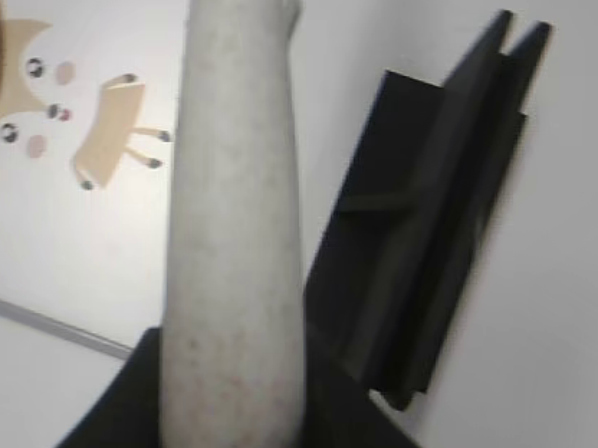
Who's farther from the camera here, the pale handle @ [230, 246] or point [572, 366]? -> Point [572, 366]
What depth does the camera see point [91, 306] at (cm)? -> Around 37.4 cm
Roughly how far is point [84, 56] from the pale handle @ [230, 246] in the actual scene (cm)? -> Around 32.7 cm
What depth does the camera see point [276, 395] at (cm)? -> Around 9.0 cm
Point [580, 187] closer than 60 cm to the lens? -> Yes
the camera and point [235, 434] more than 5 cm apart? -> Yes
